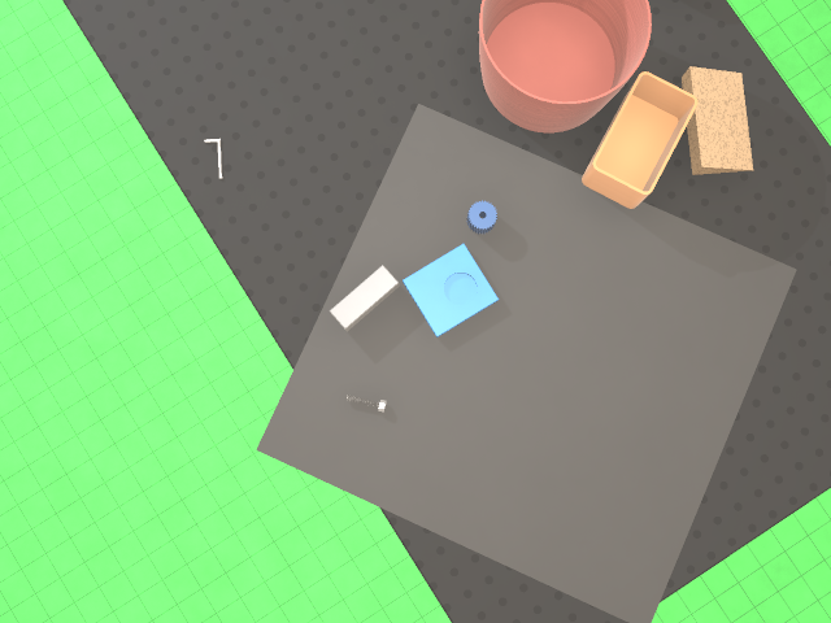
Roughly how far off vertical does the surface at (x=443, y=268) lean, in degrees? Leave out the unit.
89
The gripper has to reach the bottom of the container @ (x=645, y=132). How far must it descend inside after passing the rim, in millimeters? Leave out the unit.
53
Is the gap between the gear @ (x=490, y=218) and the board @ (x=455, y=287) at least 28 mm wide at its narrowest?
no
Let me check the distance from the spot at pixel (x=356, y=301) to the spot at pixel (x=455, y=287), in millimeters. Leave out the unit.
93
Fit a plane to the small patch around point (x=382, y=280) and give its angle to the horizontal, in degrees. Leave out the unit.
0
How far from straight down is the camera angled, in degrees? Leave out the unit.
7
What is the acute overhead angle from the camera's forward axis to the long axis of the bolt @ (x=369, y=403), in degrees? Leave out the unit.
76
